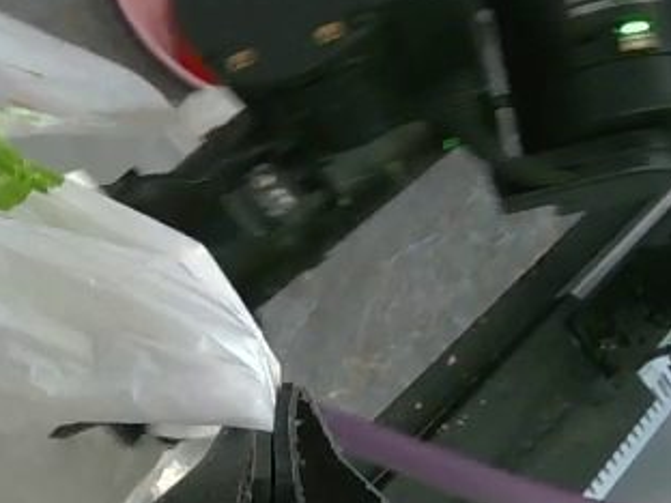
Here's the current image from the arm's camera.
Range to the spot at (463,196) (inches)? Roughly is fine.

Depth: 26 inches.

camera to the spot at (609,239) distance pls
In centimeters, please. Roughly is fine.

72 centimeters, roughly.

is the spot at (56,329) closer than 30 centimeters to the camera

yes

